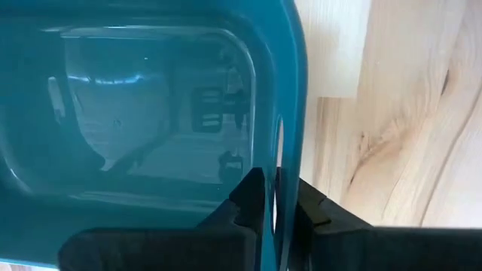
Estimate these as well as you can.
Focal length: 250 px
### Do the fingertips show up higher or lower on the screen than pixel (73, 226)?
Higher

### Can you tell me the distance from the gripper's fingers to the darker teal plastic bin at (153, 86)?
About 3.7 in

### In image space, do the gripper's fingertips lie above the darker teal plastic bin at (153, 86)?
No

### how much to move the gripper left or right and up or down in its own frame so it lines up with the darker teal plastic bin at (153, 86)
Left: 2.7 in, up: 1.3 in

